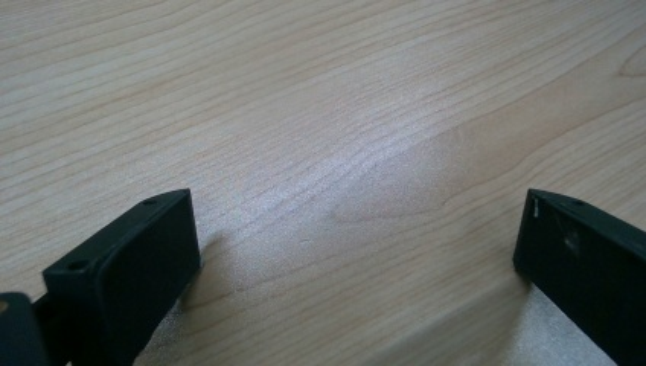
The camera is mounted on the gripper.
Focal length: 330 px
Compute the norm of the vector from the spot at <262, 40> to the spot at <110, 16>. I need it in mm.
70

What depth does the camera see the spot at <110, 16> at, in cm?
14.4

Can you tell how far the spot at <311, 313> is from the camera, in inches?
3.7

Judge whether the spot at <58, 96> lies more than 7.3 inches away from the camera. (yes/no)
No

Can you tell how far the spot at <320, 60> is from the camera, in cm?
13.4

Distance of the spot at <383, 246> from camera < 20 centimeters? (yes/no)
Yes

